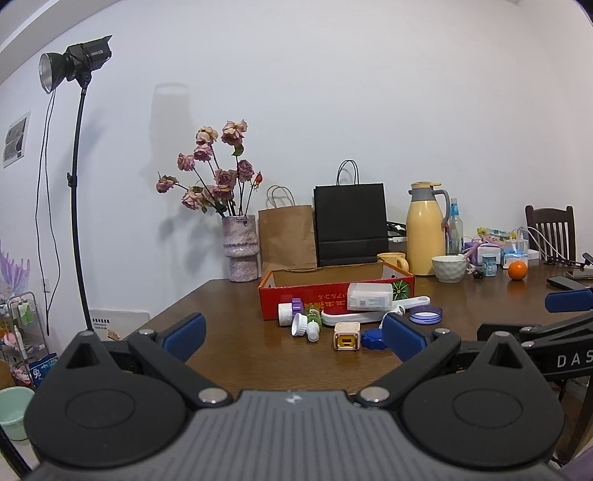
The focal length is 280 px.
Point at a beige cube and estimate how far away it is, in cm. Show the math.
Pixel: (347, 336)
Edges: (333, 336), (360, 336)
Span in the image = 360 - 333 = 27 px
Real span ≈ 4.0 cm
Depth = focal length · real span / span in the image = 280 · 4.0 / 27 = 41.5 cm
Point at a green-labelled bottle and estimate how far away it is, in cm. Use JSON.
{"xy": [315, 317], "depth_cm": 48.3}
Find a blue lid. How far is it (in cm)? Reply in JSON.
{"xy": [375, 338], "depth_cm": 39.3}
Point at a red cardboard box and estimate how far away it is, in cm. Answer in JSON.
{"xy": [296, 295], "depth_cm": 54.6}
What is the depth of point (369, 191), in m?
0.955
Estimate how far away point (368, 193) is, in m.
0.955
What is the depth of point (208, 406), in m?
0.055
